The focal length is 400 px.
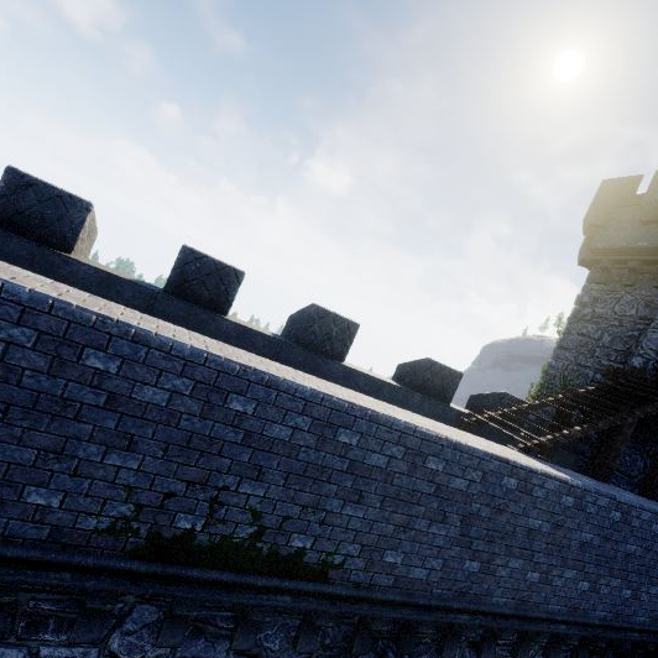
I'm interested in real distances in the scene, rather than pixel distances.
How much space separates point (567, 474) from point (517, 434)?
4549mm

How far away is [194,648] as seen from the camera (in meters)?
5.46

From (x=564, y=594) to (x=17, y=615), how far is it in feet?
28.4

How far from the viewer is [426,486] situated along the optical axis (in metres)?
5.70

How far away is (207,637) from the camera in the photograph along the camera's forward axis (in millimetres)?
5495

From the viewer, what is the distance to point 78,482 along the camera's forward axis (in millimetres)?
4167

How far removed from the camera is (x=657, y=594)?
8.40 m

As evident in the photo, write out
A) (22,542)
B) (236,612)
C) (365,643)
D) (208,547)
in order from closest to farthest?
(22,542) < (208,547) < (236,612) < (365,643)

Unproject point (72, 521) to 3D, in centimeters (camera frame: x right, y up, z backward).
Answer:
(-268, -202, -421)

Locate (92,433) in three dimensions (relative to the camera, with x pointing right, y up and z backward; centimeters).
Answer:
(-242, -108, -413)

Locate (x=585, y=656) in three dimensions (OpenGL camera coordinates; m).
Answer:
(5.69, -7.25, -8.45)

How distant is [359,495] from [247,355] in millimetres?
2419

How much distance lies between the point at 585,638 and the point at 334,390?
8665 mm

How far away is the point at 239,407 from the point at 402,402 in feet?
20.8

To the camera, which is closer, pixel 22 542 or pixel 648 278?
pixel 22 542

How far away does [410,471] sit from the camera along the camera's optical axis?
5562mm

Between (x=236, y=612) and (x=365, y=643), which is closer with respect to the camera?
(x=236, y=612)

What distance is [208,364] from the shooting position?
14.4 ft

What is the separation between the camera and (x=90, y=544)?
14.1 ft

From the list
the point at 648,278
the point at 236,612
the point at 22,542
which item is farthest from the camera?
the point at 648,278

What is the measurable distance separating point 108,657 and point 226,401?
3781 mm

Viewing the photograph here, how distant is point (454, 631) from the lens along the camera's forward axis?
687 centimetres

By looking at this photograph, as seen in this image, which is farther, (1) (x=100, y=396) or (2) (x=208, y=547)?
(2) (x=208, y=547)
